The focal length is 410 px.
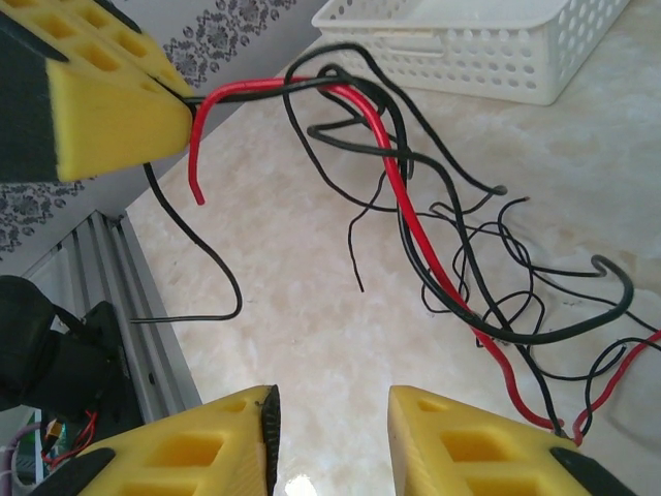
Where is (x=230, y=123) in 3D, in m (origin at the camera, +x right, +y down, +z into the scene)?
(-0.138, -0.178, 0.559)

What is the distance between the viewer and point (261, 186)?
44.5cm

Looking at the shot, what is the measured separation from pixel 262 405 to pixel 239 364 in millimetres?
260

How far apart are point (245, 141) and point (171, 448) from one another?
0.485 m

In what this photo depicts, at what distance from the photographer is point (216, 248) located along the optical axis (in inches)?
16.56

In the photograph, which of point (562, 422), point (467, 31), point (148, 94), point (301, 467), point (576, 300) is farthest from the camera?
point (467, 31)

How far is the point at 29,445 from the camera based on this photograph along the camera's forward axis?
38.7cm

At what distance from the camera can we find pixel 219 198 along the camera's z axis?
469mm

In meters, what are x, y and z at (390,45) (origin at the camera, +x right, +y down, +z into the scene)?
(0.056, -0.191, 0.374)

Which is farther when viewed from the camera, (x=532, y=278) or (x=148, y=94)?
(x=532, y=278)

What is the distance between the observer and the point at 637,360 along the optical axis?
0.209 metres

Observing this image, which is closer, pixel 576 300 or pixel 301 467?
pixel 576 300

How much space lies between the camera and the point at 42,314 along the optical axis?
0.312 meters

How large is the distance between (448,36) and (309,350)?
0.268 meters

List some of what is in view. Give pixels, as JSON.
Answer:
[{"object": "red strand", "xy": [395, 177]}]

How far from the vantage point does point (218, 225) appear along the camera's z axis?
17.40 inches

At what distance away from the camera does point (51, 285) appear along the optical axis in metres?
0.542

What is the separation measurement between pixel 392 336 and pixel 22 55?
0.240 m
